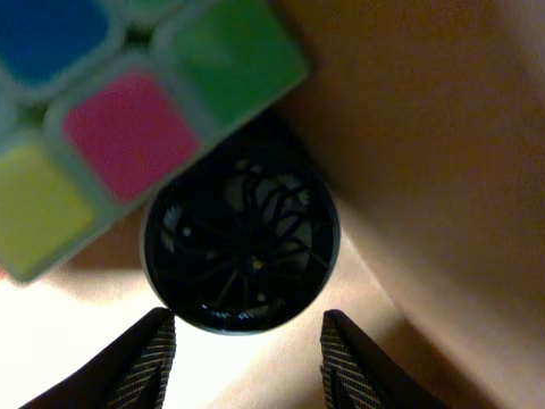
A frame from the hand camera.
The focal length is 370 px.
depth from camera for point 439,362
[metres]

0.147 m

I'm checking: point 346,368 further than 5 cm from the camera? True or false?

true

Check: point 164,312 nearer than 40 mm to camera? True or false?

false

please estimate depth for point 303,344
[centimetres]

13.2 cm

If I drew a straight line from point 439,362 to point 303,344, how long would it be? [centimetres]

5.7 cm

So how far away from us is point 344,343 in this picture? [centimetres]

7.9 cm

